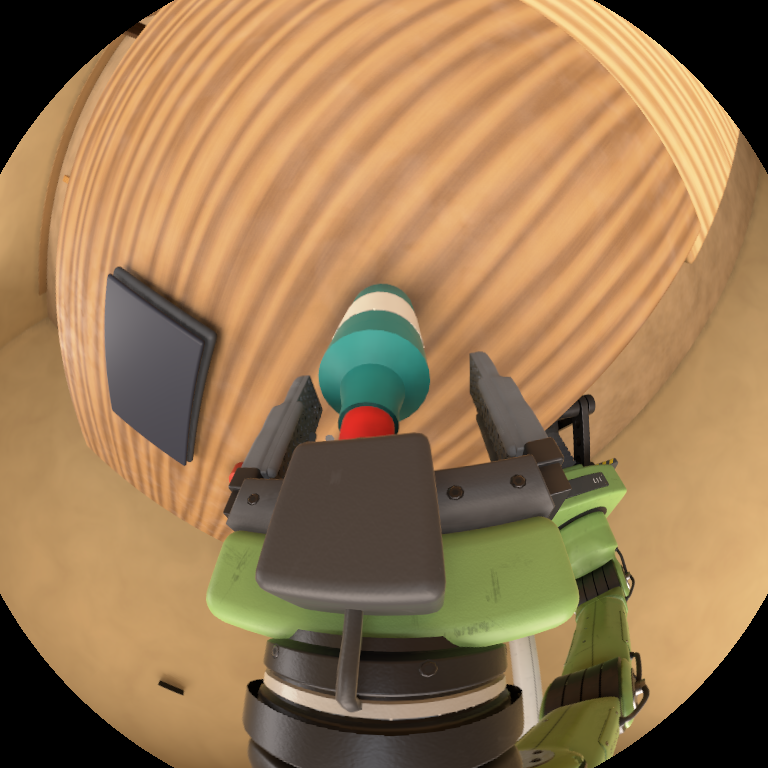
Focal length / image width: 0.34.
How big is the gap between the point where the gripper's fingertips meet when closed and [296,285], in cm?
14.8

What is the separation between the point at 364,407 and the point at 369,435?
0.014 m

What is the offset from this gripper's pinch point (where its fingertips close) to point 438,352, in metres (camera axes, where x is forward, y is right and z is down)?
(0.107, 0.051, -0.032)

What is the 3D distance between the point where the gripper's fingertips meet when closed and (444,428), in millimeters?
184

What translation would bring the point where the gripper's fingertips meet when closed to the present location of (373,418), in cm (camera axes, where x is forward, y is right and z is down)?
(-6.0, -0.8, 1.3)

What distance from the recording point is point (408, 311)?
0.581ft

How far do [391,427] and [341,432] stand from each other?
19mm

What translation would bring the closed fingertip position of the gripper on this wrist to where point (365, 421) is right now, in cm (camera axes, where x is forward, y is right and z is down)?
(-6.2, -1.1, 1.4)

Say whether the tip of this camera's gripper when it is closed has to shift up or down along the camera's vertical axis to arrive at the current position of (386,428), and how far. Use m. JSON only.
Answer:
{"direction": "down", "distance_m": 0.017}

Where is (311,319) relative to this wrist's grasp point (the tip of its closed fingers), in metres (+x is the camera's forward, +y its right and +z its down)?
(0.091, -0.076, -0.064)

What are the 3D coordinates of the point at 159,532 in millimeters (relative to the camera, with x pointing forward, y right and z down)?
(1011, -1375, 910)

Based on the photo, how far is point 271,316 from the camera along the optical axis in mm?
248

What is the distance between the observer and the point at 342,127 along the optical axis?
0.150 meters

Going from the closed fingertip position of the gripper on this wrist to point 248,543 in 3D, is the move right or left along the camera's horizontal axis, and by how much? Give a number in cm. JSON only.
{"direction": "left", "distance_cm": 4.2}

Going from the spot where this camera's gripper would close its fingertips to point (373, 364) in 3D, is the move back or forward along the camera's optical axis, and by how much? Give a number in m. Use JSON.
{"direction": "back", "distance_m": 0.035}

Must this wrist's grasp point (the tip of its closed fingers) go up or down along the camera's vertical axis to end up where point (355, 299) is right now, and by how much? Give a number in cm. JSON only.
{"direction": "up", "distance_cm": 7.2}

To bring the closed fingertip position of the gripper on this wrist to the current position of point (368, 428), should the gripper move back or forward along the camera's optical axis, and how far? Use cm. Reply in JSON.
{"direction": "back", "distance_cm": 6.4}

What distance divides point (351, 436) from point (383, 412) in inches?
0.68

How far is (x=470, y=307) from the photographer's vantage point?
23.8cm

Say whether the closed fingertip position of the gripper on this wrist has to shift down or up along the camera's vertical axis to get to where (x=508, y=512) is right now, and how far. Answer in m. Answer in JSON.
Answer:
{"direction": "down", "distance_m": 0.032}
